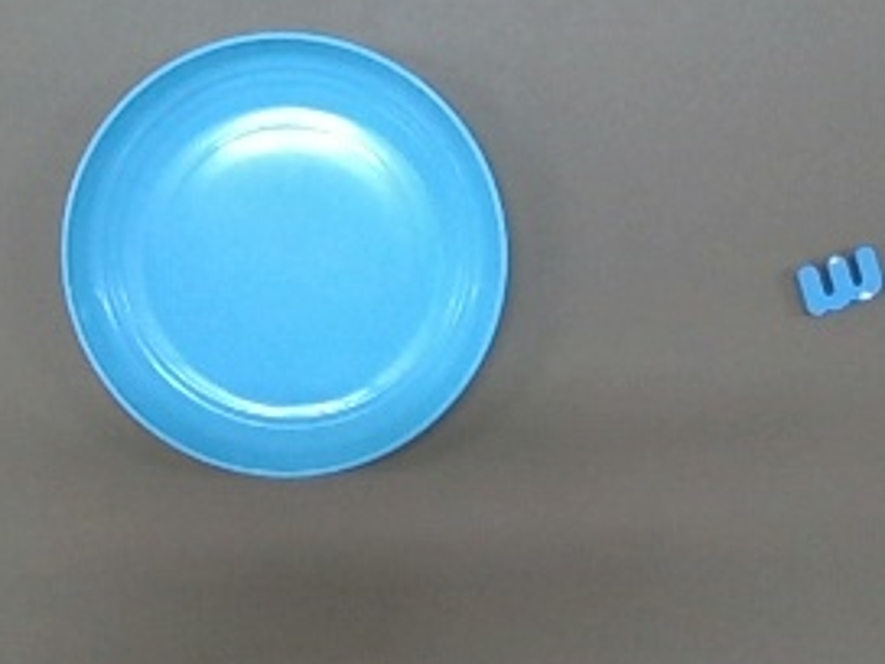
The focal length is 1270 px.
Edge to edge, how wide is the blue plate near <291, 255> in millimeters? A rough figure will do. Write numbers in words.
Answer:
One hundred ninety-eight millimetres.
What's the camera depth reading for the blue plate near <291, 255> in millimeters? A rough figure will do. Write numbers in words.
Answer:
Five hundred seventy-three millimetres.
